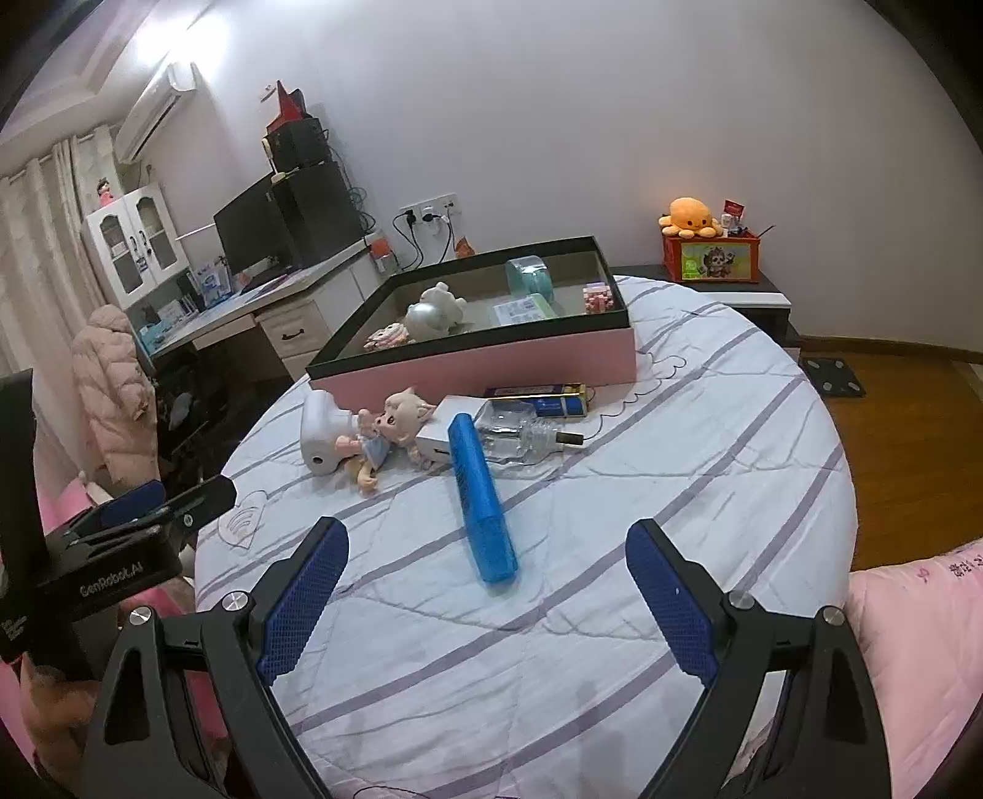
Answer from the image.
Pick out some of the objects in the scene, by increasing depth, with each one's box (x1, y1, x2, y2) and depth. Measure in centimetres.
1. blue battery pack: [448, 413, 518, 583]; 18.3 cm
2. clear glass bottle: [475, 401, 584, 463]; 25.4 cm
3. white small box: [416, 395, 488, 463]; 26.0 cm
4. pink open box: [308, 238, 635, 410]; 26.6 cm
5. small doll figurine: [335, 387, 436, 493]; 26.9 cm
6. white bear figurine: [403, 282, 467, 342]; 38.6 cm
7. orange octopus plush: [659, 197, 724, 238]; 93.8 cm
8. black computer monitor: [214, 173, 292, 274]; 133.5 cm

